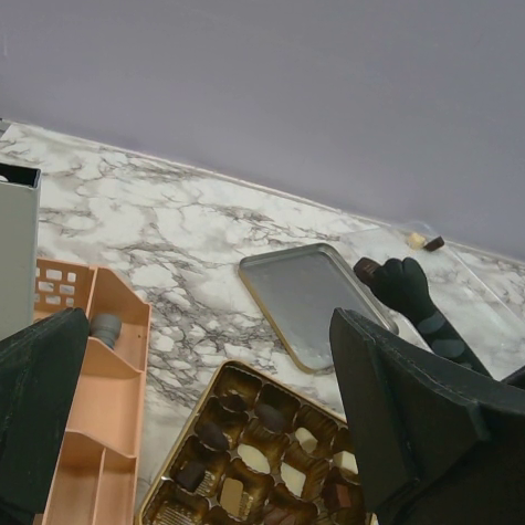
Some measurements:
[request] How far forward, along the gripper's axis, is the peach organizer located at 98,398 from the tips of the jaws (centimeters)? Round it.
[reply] 8
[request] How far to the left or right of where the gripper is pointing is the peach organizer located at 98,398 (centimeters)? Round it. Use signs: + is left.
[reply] 11
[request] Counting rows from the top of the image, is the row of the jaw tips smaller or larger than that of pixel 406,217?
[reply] larger
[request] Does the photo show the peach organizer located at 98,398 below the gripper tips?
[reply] yes
